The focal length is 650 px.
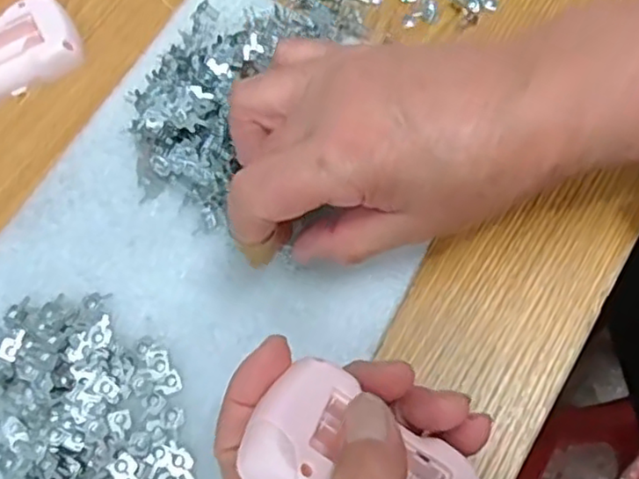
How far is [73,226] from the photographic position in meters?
0.319

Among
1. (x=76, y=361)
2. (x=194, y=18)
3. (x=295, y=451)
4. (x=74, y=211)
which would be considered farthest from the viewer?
(x=194, y=18)

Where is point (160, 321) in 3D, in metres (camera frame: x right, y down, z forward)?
(-0.074, 0.038, 0.299)

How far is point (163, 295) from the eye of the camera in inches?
11.96

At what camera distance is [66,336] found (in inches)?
11.59

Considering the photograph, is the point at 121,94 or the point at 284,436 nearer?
the point at 284,436

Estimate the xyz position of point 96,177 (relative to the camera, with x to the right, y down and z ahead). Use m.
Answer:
(-0.114, -0.031, 0.328)

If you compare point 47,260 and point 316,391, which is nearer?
point 316,391

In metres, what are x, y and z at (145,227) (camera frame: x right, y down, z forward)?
(-0.086, -0.006, 0.318)

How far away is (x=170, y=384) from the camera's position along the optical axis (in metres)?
0.286

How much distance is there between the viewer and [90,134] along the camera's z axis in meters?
0.337

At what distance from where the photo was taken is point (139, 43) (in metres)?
0.369

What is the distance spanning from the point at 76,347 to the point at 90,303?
22 mm

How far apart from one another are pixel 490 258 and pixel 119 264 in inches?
6.99

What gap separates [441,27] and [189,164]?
0.166 m

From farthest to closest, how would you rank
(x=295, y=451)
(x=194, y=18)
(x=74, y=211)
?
(x=194, y=18)
(x=74, y=211)
(x=295, y=451)

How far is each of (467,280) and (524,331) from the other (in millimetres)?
34

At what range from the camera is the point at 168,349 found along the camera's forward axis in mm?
293

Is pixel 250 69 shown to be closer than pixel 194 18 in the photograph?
Yes

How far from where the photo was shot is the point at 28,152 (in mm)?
344

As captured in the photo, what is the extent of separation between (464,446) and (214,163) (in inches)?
6.56

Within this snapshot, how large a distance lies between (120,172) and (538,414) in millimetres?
228

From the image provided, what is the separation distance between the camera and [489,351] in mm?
296
